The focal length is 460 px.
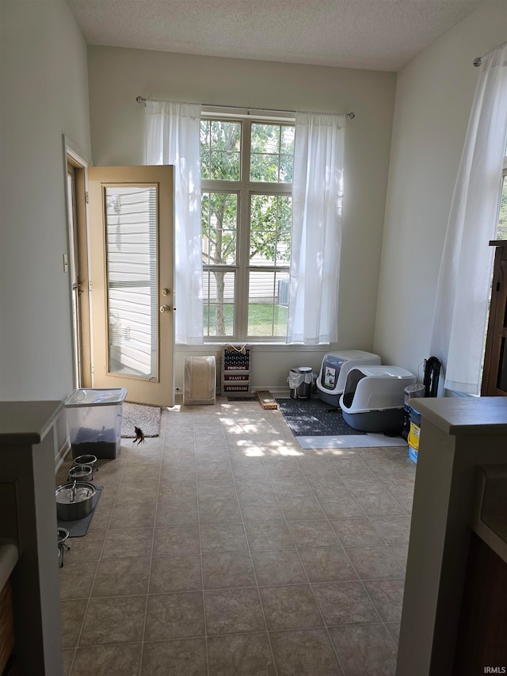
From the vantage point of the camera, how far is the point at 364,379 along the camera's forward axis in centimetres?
376

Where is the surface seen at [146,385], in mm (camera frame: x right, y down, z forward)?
(-963, 427, 4133)

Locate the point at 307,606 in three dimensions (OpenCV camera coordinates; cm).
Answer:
(22, 111, 191)

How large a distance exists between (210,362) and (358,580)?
258cm

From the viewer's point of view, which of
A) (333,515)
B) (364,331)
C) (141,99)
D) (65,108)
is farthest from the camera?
(364,331)

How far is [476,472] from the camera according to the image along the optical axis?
1.10 m

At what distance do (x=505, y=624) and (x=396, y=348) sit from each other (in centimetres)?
344

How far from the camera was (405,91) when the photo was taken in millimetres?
4223

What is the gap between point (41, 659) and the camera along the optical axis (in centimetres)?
112

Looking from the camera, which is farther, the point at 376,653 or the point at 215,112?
the point at 215,112

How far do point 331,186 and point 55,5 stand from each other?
255 centimetres

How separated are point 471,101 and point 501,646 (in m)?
3.35

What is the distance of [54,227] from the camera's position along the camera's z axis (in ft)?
9.59

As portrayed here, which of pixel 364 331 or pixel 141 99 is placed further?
pixel 364 331

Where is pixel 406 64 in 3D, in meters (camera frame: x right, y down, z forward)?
(1.38, -2.46, 4.15)

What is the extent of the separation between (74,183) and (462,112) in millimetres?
3079

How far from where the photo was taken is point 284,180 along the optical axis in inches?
176

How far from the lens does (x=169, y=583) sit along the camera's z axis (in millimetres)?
2016

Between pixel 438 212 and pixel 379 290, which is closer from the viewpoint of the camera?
pixel 438 212

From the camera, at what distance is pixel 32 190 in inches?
99.3

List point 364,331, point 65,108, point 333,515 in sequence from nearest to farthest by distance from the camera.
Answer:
point 333,515 → point 65,108 → point 364,331

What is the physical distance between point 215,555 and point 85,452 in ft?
4.56

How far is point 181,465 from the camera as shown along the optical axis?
10.3ft
